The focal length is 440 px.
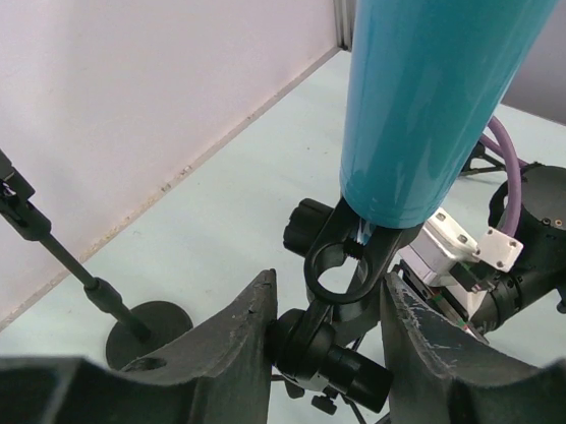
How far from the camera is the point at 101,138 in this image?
25.92 inches

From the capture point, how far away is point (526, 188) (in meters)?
0.27

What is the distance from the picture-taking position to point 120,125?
0.67 m

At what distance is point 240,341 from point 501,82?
0.228ft

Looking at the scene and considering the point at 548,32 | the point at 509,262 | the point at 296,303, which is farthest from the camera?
the point at 548,32

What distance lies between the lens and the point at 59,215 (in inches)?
26.00

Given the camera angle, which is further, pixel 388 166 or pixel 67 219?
pixel 67 219

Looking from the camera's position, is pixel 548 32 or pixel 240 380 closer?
pixel 240 380

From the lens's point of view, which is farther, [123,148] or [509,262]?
[123,148]

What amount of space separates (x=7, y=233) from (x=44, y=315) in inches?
4.81

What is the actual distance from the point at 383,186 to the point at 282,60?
32.28 inches

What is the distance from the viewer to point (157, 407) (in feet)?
0.16

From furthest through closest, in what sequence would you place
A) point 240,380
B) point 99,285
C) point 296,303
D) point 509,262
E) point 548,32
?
point 548,32, point 296,303, point 99,285, point 509,262, point 240,380

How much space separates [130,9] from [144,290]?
14.89 inches

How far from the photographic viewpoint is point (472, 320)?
0.29 metres

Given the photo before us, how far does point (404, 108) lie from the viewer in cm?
8.1

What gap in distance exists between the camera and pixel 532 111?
0.79 meters

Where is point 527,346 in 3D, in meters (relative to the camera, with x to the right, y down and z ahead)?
(0.294, 0.162, 0.488)

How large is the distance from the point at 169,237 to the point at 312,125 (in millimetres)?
319

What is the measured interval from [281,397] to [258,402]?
440mm

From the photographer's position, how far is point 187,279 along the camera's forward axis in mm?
640

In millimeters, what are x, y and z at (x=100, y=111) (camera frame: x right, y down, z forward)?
(-248, -138, 639)

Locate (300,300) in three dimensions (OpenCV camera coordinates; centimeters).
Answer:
(2.5, 11.8, 58.4)
